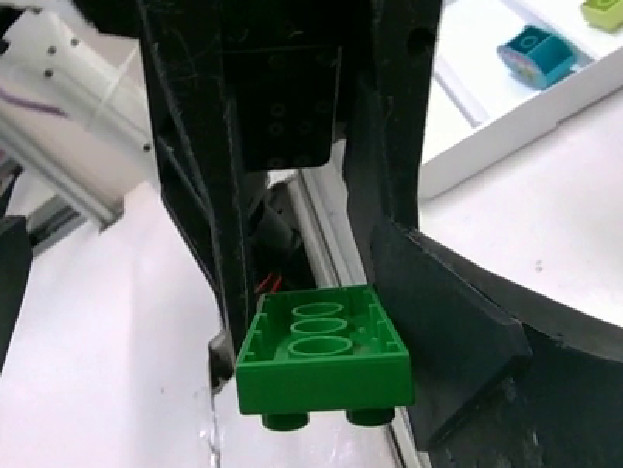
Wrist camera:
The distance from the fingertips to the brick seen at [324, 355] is 5cm.
